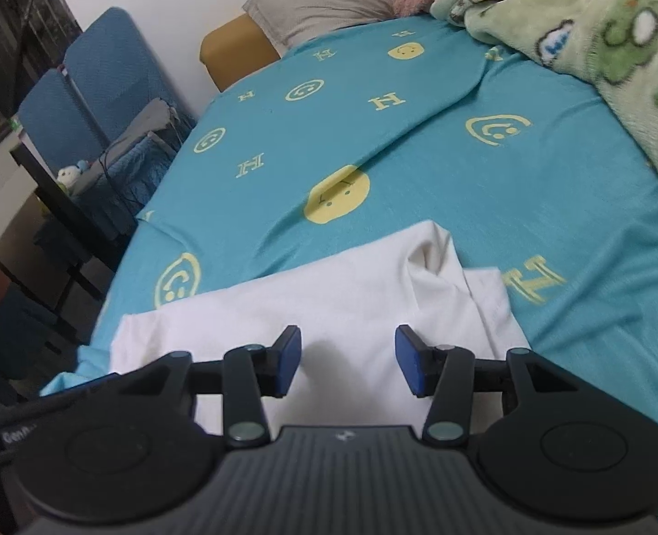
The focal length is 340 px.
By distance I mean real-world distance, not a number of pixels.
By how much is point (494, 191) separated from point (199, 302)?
257 millimetres

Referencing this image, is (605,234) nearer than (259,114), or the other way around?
(605,234)

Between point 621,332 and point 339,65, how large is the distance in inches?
25.05

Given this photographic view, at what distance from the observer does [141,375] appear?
7.8 centimetres

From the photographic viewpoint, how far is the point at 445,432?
0.185ft

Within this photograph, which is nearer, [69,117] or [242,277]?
[242,277]

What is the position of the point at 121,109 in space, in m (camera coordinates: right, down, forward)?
(-0.836, -0.610, 1.065)

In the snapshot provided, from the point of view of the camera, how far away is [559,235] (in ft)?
0.679

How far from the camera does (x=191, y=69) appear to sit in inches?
40.64

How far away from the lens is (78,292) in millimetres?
1380

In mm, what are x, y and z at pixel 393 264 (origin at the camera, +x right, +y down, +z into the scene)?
(37, -2, 193)

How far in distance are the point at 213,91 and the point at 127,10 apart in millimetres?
516

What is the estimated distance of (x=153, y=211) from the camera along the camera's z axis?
1.647ft

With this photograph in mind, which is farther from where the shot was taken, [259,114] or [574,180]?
[259,114]

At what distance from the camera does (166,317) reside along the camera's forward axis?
0.258 meters

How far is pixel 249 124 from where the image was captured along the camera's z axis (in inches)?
21.84

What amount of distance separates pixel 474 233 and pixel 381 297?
4.08 inches
